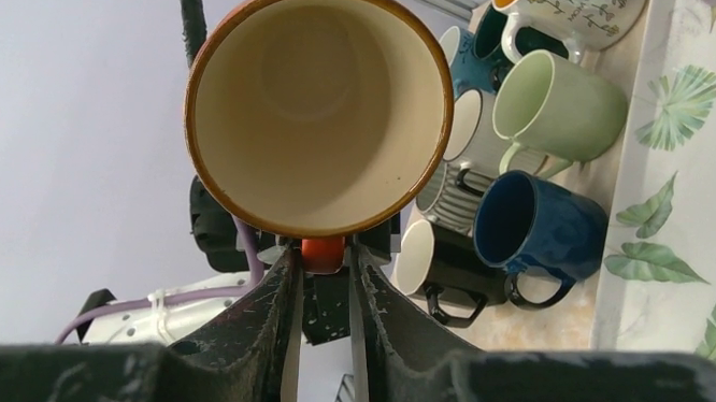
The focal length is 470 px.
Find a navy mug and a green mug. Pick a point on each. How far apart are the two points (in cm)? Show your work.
Navy mug: at (539, 223), depth ~ 37.7 cm
Green mug: at (560, 108), depth ~ 40.4 cm
Offset across the image ~ 10.3 cm
Depth offset = 40.4 - 37.7 = 2.7 cm
Total distance = sqrt(offset across the image**2 + depth offset**2) = sqrt(10.3**2 + 2.7**2) = 10.6 cm
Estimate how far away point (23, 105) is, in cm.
72.8
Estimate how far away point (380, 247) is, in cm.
20.7
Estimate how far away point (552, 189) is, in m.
0.393
